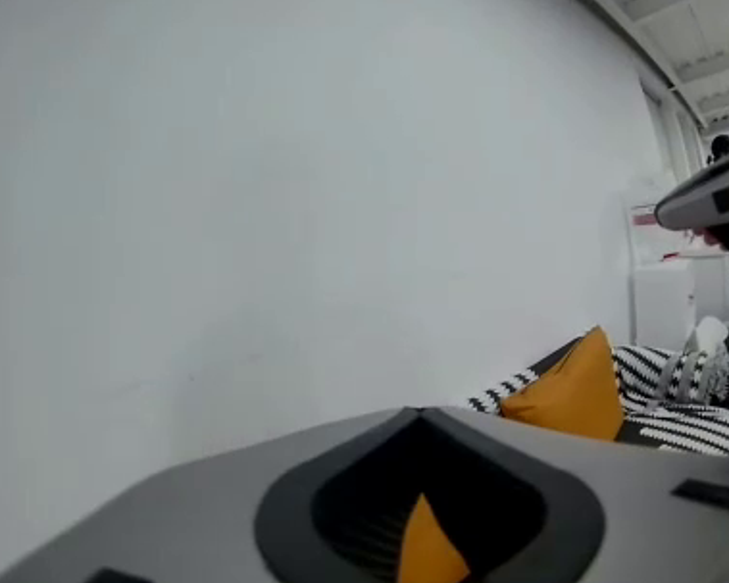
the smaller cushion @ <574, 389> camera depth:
62.8 cm
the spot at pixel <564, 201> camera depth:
92.0 cm
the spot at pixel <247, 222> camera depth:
57.5 cm
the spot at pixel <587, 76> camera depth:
101.7 cm
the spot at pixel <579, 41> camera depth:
101.5 cm
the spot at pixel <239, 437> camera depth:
57.6 cm
